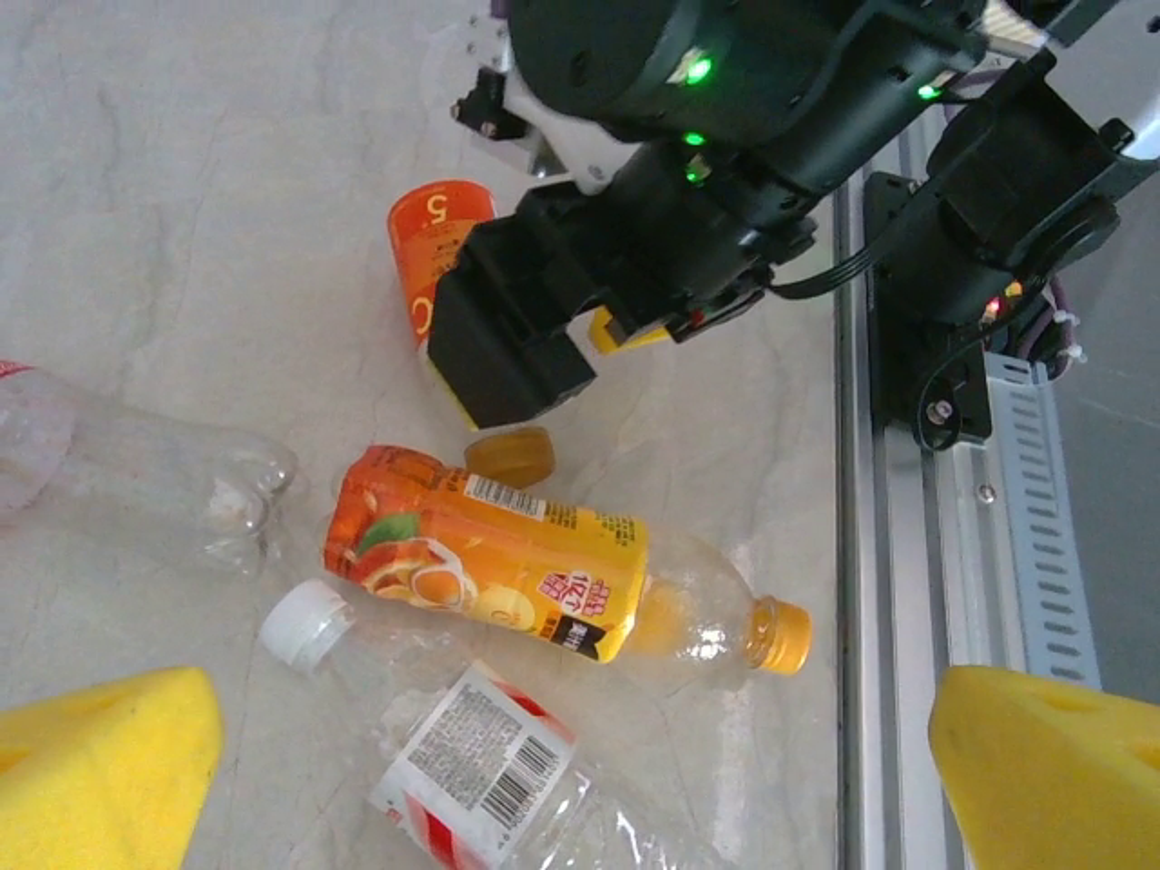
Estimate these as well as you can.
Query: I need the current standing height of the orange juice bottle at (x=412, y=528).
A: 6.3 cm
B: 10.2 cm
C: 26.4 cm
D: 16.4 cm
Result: A
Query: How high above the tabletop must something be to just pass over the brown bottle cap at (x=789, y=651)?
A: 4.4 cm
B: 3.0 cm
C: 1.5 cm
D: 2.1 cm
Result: A
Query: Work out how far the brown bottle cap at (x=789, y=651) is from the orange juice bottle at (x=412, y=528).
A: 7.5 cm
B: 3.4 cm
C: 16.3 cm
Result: C
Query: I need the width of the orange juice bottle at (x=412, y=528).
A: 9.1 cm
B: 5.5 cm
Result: B
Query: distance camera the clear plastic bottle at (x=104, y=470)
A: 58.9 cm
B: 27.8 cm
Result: B
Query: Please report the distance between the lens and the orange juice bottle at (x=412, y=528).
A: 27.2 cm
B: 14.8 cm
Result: A
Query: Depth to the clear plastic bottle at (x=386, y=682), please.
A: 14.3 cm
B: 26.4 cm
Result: B
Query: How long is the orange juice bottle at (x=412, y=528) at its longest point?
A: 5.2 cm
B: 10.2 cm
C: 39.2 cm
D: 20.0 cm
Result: D
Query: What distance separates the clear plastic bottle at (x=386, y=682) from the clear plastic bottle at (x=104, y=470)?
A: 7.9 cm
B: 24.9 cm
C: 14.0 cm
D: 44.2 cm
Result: C
